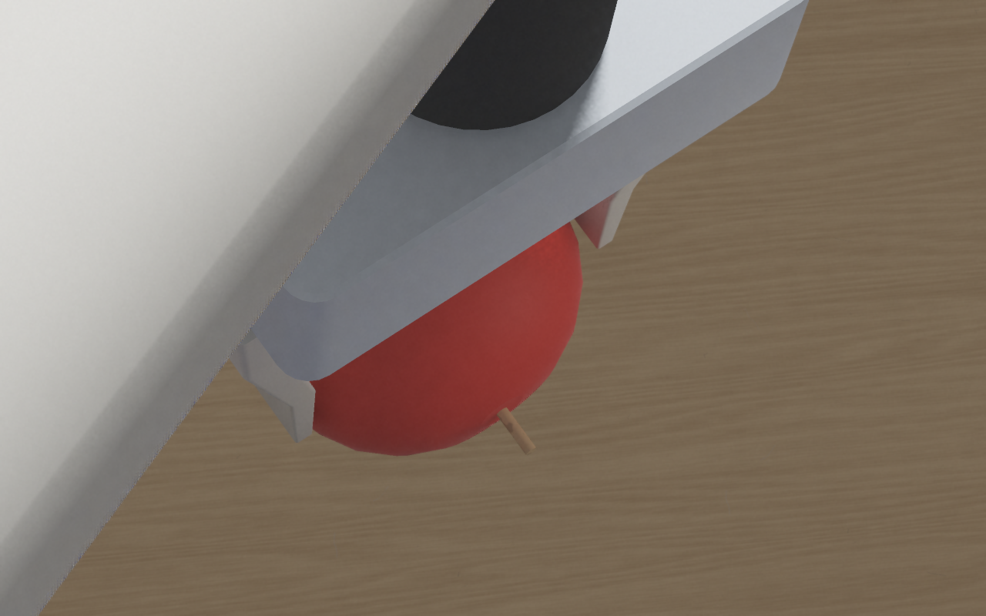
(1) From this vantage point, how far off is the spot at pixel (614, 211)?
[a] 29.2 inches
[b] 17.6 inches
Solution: a
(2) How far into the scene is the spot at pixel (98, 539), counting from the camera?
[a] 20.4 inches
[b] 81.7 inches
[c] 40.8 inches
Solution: b
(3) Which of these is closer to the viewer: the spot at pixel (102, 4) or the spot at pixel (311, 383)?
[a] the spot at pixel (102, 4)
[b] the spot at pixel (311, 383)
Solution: a
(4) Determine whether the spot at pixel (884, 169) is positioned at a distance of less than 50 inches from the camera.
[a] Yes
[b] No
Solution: b
